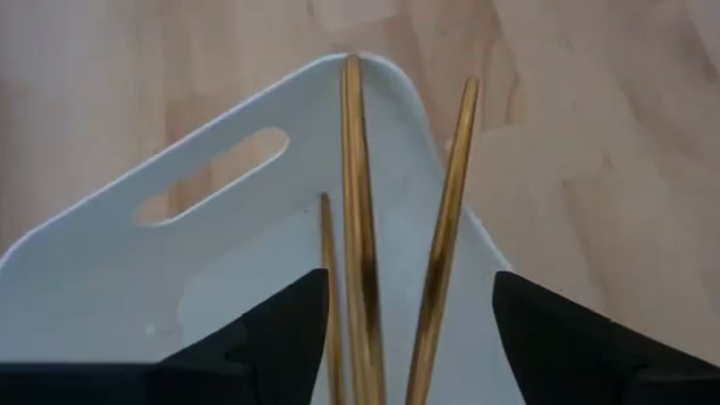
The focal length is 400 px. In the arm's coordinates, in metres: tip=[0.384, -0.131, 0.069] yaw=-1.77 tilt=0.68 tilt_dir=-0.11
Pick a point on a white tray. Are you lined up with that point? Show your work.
White tray: pixel (95, 262)
Spot straight below the gripper: (418, 317)
Gap right in the image ≈ -0.107 m
Gap up in the image ≈ 0.014 m
Image right, in the arm's axes = (cos(yaw), sin(yaw)) = (cos(-1.77), sin(-1.77)) = (-0.198, -0.980)
Image up, in the arm's axes = (-sin(yaw), cos(yaw)) = (0.980, -0.198)
Move = gap right * image right + gap up * image up = -0.107 * (-0.198, -0.980) + 0.014 * (0.980, -0.198) = (0.035, 0.102) m
Goal = tip + move = (0.384, -0.131) + (0.035, 0.102) = (0.419, -0.029) m
Distance to move = sqrt(0.035^2 + 0.102^2) = 0.108 m
Lined up (within 0.02 m)? 0.108 >= 0.02, so no
